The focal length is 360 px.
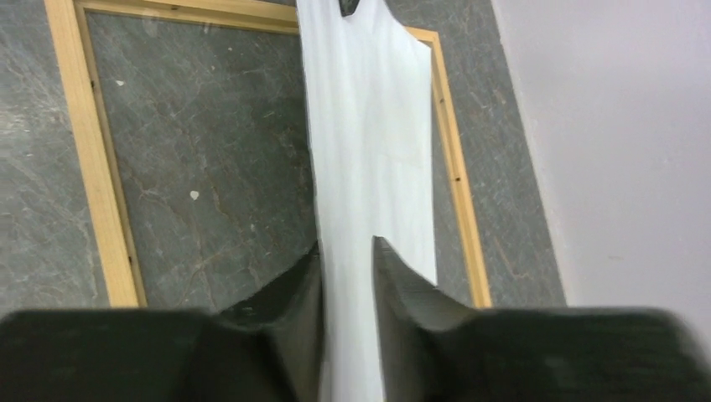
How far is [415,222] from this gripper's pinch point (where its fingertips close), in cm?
27.2

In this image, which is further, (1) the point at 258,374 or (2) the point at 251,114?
(2) the point at 251,114

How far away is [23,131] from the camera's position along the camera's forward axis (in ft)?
0.76

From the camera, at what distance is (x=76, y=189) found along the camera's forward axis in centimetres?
24.6

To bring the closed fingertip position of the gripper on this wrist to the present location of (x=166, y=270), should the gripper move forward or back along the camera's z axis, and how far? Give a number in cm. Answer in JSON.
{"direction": "forward", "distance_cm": 12.4}

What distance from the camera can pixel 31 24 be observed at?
242mm

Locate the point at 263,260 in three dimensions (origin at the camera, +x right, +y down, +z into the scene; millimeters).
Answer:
(-80, 52, 320)

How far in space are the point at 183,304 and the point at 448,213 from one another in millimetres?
330

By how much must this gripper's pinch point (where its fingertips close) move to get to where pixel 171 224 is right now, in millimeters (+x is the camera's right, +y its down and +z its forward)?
(-140, 0, 130)

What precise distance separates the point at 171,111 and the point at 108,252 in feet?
0.39

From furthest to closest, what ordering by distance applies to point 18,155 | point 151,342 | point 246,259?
point 246,259 → point 18,155 → point 151,342

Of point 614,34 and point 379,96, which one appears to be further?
point 614,34

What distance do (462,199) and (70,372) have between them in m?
0.48

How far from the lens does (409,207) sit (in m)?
0.41

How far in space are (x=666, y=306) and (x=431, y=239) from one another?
1.390 feet

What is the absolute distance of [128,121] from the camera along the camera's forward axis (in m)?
0.27

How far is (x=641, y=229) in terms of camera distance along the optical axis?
0.55 meters

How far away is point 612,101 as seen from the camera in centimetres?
53.4

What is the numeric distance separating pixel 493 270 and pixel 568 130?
0.887ft

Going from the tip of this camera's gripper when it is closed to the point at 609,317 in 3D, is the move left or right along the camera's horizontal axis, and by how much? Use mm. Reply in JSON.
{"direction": "right", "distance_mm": 25}

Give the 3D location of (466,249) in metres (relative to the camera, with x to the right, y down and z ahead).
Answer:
(0.151, 0.064, 0.485)

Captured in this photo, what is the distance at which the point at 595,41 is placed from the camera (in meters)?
0.53

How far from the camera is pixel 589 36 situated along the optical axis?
532mm

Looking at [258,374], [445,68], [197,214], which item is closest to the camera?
[258,374]

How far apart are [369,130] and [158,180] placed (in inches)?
7.72

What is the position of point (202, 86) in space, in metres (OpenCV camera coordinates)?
(-0.128, -0.098, 0.305)

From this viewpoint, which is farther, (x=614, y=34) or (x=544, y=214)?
(x=544, y=214)
